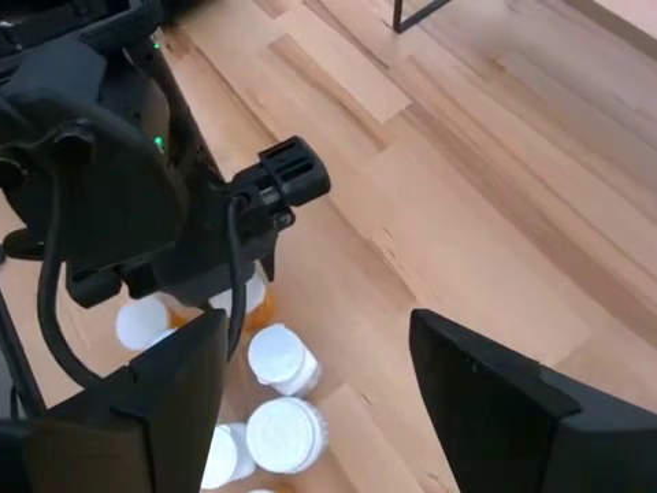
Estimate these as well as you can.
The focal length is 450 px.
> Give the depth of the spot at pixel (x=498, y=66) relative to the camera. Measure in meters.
0.487m
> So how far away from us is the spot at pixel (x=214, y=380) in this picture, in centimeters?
8.9cm
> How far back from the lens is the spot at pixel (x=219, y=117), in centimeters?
49.6cm
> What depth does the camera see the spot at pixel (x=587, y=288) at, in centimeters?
39.6cm
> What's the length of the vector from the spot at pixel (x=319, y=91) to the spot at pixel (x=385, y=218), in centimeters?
17.1cm
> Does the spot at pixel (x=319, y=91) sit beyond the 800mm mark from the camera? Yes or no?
No
